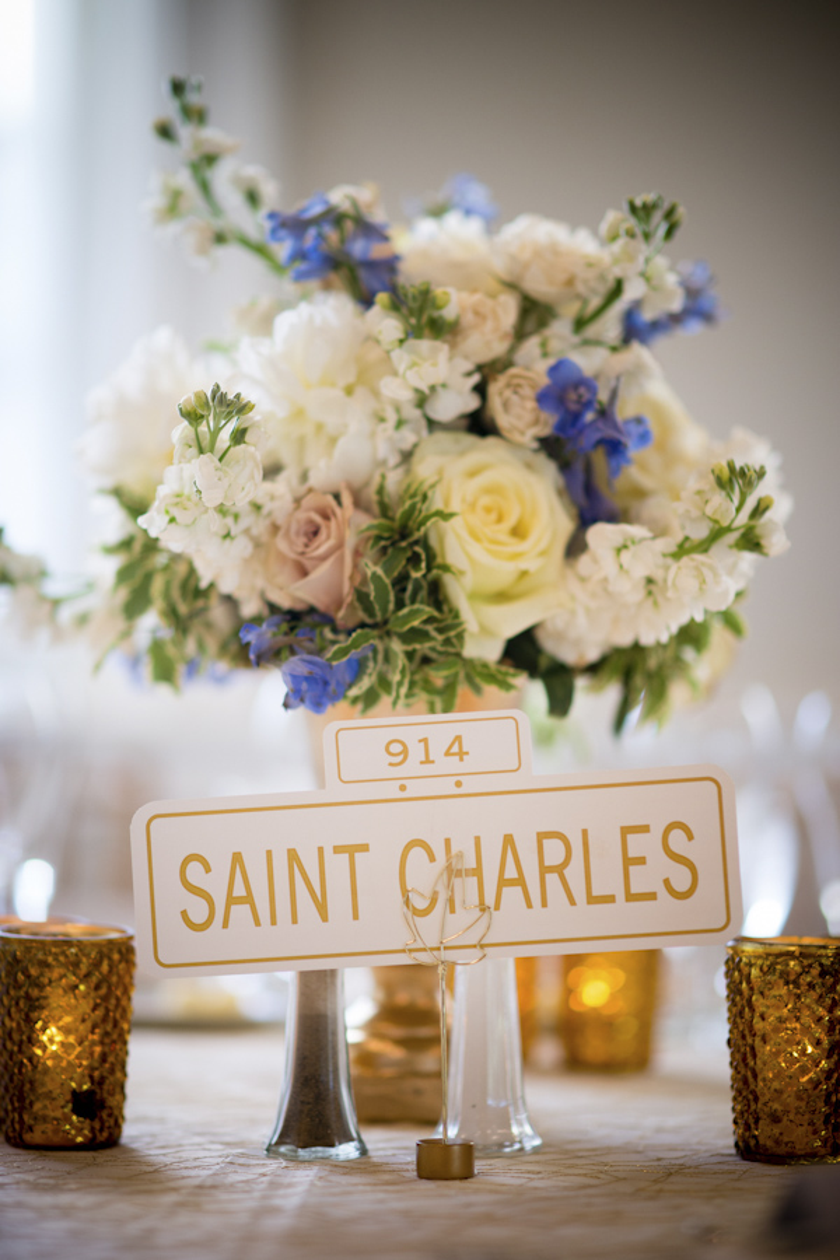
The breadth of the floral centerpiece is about 35 centimetres.
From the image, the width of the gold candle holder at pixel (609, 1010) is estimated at 6 centimetres.
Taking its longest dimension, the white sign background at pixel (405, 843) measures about 27 centimetres.
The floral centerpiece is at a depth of 89 centimetres.
